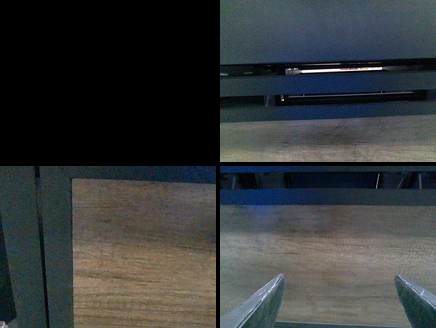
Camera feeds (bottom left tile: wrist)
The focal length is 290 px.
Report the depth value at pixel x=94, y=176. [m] 0.235
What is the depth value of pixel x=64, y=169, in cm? 23.4
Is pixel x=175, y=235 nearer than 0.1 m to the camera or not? No
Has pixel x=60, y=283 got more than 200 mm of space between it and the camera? Yes
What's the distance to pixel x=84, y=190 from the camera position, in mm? 253
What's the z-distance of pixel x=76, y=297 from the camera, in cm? 30.5
